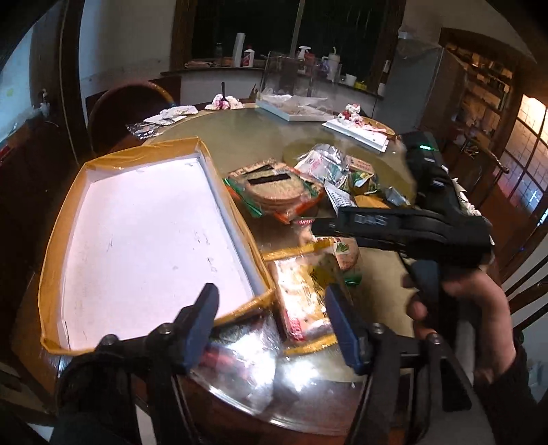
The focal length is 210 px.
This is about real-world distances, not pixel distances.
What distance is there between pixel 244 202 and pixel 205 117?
514 millimetres

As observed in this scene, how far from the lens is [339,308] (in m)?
0.096

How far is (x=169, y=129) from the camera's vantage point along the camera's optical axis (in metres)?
0.515

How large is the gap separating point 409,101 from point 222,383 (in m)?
1.995

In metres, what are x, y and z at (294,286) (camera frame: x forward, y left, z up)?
(0.182, -0.020, -0.048)

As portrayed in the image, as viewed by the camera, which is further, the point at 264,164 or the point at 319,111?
the point at 319,111

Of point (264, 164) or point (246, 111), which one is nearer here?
point (264, 164)

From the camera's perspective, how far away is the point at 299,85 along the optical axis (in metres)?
0.611

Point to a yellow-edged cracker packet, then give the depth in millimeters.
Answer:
(301, 305), 172 millimeters

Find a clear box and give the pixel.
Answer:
(291,75)

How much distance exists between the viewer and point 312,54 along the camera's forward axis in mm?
1219

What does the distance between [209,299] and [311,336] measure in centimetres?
10.1

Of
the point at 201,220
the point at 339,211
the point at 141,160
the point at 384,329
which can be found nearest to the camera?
the point at 384,329

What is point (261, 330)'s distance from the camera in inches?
6.98

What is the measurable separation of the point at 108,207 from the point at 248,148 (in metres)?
0.340

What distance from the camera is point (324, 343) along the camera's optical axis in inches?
6.42

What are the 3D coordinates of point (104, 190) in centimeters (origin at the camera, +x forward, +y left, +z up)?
(25.6, 26.7, 6.7)

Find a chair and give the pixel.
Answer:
(127, 110)

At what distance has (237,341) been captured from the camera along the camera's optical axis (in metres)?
0.168

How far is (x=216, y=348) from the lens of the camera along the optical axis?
16.1 centimetres

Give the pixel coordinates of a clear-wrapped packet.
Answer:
[240,346]
